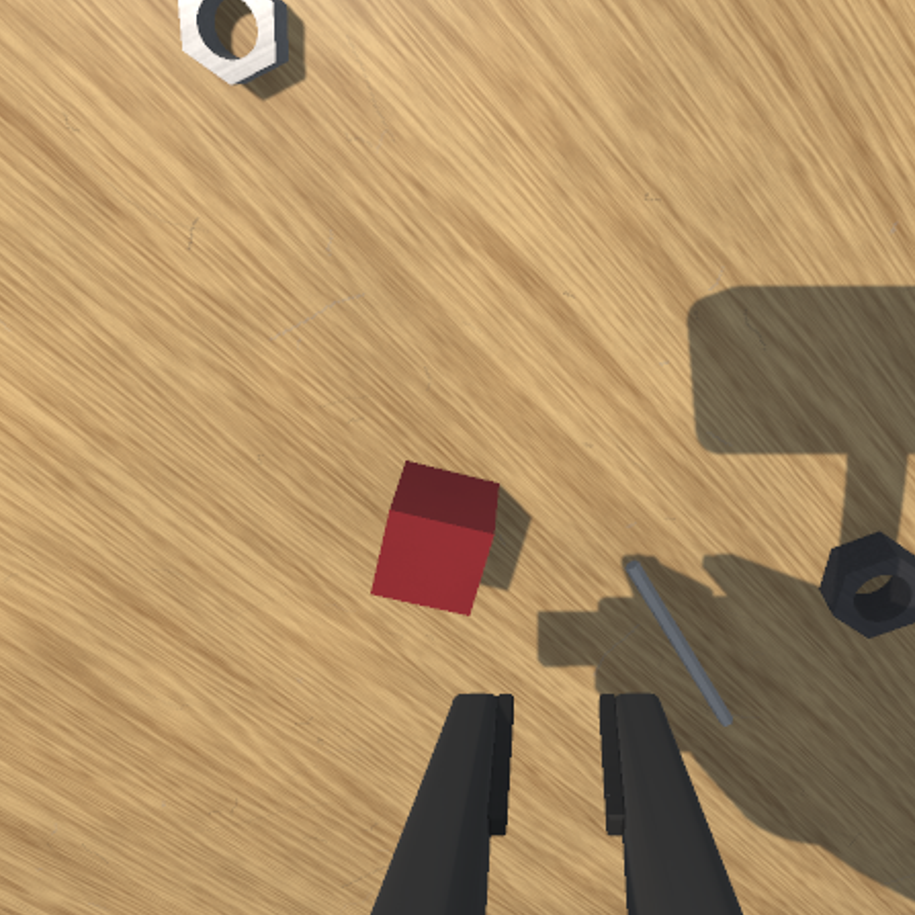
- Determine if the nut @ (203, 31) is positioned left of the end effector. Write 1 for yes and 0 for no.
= 1
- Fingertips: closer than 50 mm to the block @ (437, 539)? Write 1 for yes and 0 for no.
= 0
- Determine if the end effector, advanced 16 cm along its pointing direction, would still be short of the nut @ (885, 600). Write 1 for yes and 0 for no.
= 0
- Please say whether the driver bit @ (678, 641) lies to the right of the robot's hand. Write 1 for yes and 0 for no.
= 1
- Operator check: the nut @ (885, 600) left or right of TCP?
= right
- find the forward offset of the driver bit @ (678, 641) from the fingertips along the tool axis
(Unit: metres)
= 0.100
